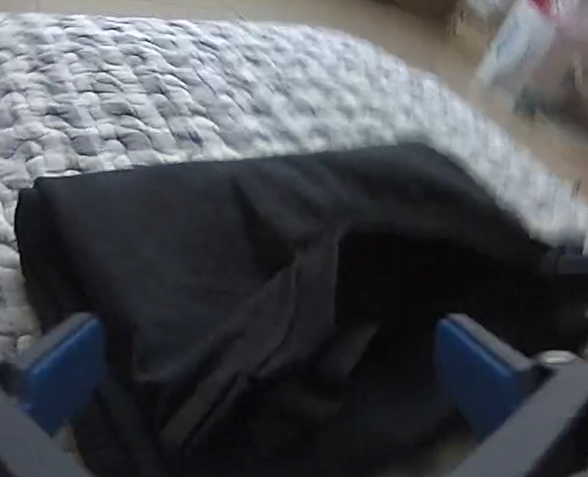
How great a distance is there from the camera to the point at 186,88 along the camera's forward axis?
0.363 meters

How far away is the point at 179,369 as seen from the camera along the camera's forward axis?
0.169m

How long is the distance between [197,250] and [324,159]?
0.293 feet

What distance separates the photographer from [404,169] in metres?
0.292

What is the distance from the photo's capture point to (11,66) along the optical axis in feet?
1.023

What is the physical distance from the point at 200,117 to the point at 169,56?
0.233ft

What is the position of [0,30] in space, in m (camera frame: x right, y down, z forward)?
(-0.177, -0.123, 0.337)

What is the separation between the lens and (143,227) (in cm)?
21.2

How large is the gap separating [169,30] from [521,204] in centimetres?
26.7

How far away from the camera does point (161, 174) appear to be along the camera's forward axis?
23.6 centimetres

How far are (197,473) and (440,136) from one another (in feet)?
1.076

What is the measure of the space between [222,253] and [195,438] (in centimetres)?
7.8

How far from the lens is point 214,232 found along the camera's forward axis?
0.227m

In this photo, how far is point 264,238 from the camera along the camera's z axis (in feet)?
0.757

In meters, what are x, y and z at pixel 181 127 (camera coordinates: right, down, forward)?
(-0.059, -0.058, 0.328)

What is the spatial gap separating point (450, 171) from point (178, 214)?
0.152 metres

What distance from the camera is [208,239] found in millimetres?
223

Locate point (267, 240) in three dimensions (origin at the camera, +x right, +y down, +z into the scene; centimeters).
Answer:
(-1.0, 0.1, 23.0)
